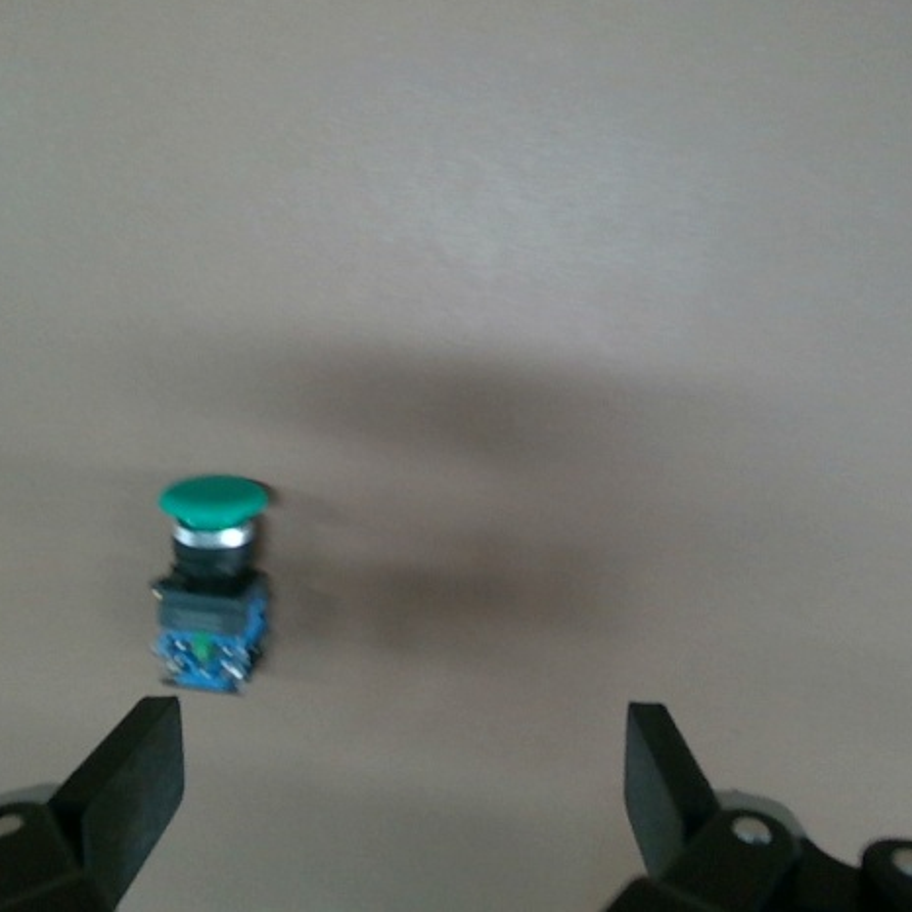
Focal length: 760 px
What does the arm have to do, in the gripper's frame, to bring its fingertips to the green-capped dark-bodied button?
left by 8.2 cm, up by 2.5 cm and forward by 11.9 cm
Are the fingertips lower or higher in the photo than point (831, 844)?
higher
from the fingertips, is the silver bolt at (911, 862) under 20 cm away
yes
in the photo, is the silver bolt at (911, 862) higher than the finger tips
no
